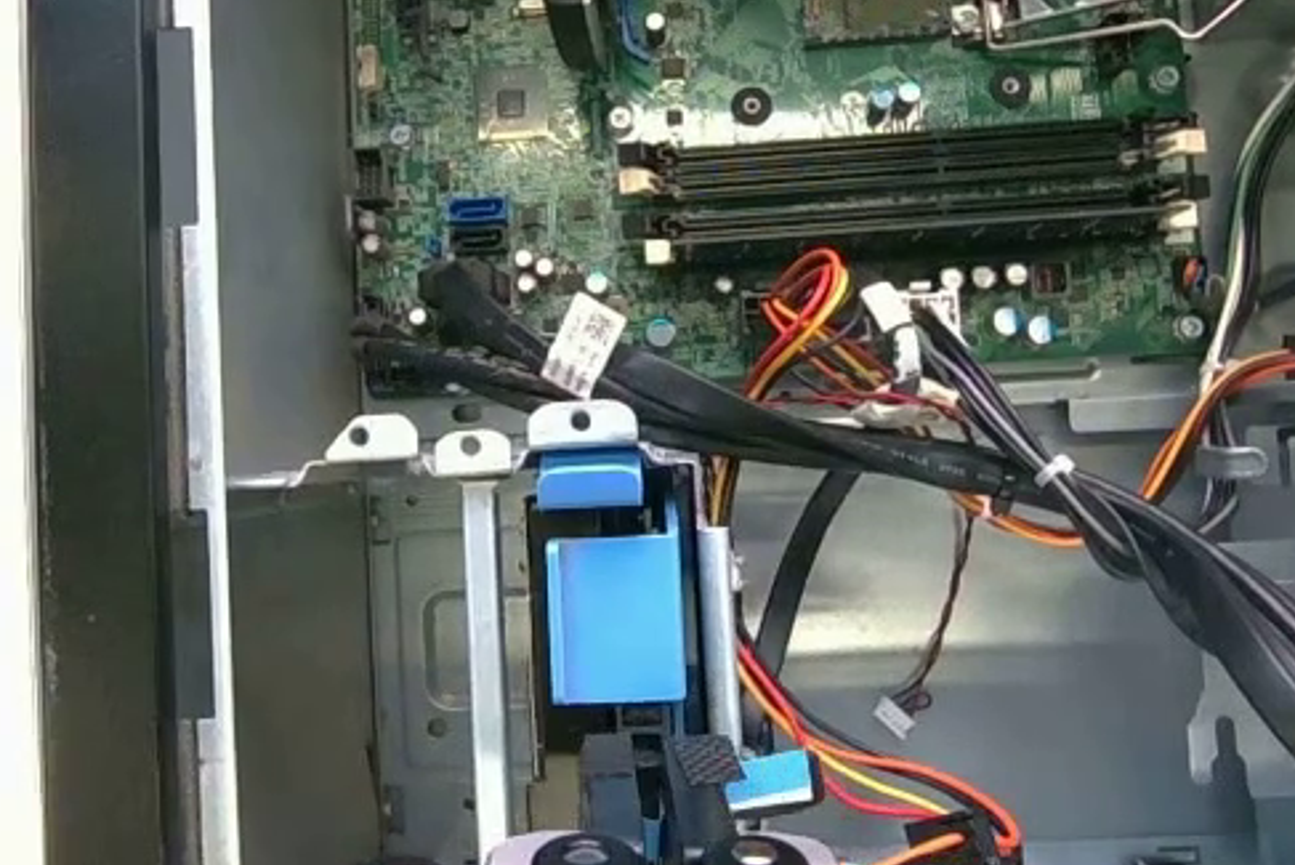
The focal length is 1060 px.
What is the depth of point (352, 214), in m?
0.31
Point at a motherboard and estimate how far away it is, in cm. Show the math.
Pixel: (682, 41)
Endpoints: (352, 56), (1179, 41)
Size in pixels = sqrt((1179 - 352)^2 + (56 - 41)^2) = 827 px
Physical size: about 24.0 cm
Distance = focal length * physical size / size in pixels = 1060 * 24.0 / 827 = 30.8 cm
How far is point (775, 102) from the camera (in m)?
0.31
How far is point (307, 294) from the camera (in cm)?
26.5
